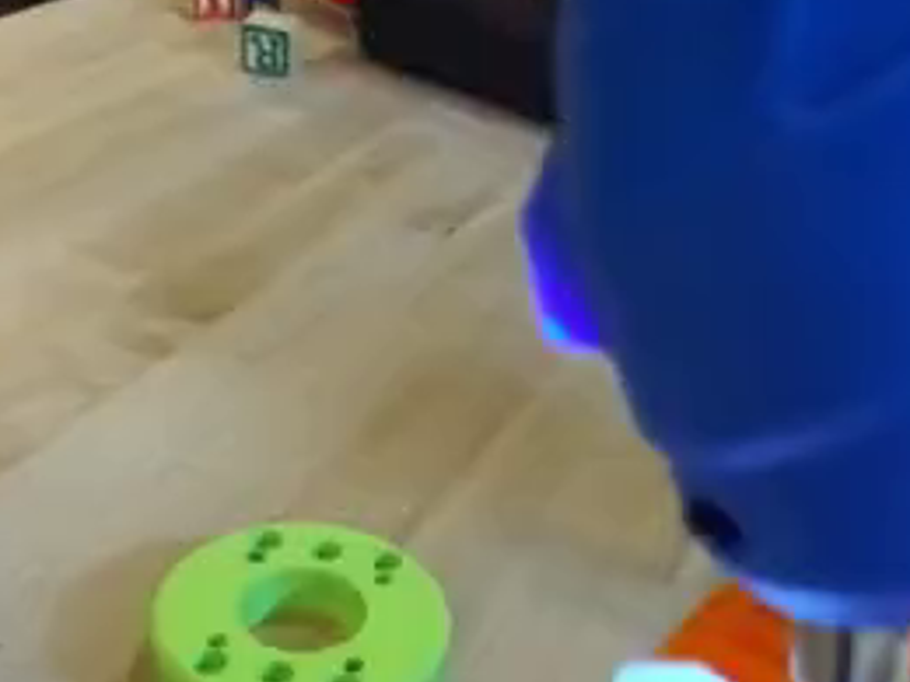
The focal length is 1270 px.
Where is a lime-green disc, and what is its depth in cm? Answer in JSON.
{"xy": [302, 620], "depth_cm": 40.5}
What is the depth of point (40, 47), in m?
0.78
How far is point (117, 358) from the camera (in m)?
0.52
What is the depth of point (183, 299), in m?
0.56
